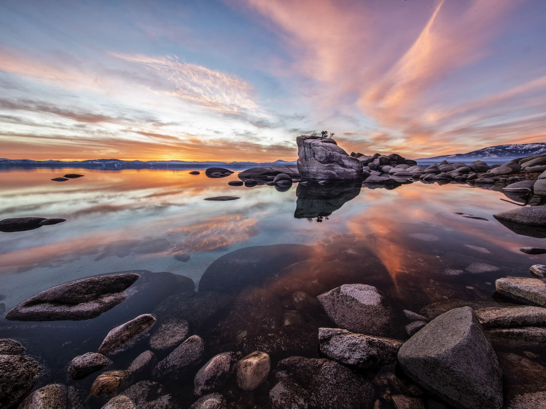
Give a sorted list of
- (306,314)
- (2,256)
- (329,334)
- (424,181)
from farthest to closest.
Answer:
(424,181) → (2,256) → (306,314) → (329,334)

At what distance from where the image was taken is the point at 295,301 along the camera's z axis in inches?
145

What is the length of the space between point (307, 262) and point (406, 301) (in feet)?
7.15

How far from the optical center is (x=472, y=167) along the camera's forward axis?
3363 centimetres

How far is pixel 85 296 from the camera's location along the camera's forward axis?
3628 mm

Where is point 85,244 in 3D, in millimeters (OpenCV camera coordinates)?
(-5830, 1253, 6011)

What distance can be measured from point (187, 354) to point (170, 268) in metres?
2.63

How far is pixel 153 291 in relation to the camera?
13.2ft

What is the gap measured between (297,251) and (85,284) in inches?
187

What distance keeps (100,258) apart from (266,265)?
452 cm

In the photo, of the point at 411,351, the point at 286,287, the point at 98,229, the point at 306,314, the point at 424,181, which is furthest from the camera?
the point at 424,181

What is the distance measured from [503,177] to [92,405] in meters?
39.5

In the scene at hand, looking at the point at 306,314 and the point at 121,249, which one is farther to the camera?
the point at 121,249

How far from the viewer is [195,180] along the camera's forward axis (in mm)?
31854

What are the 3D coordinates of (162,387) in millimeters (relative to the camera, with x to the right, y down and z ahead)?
(-1303, 2167, 2293)

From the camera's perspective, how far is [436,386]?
2.03 meters

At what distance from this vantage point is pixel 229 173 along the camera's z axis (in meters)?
51.2

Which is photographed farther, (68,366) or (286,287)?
(286,287)

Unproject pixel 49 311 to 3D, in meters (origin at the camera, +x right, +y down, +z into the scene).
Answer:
(-3.78, 1.81, 3.28)

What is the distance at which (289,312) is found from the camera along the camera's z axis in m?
3.45

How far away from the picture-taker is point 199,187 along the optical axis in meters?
22.6

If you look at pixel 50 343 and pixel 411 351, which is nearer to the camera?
pixel 411 351

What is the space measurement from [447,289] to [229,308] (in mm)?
4257
